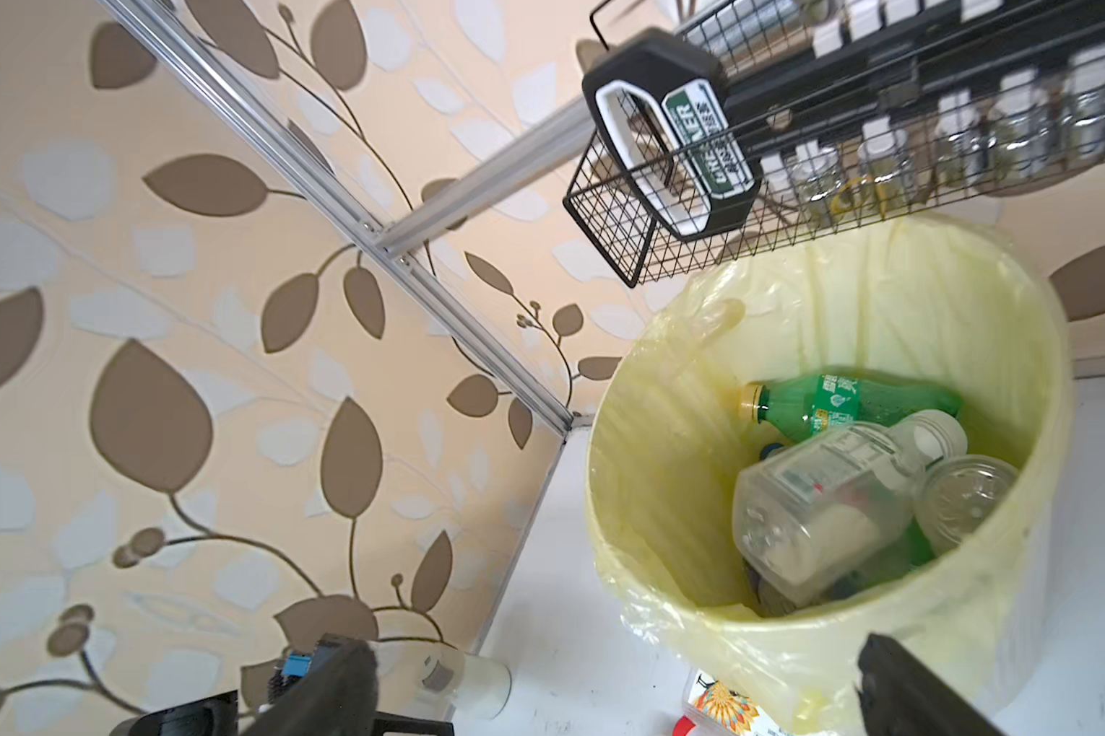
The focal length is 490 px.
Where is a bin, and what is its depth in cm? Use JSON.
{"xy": [913, 299], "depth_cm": 33.3}
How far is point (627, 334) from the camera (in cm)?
70.2
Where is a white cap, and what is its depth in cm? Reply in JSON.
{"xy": [1090, 61], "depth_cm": 20.0}
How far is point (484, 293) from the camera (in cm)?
74.1
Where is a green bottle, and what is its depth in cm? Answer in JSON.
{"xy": [807, 404], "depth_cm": 41.0}
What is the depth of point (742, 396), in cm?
44.3
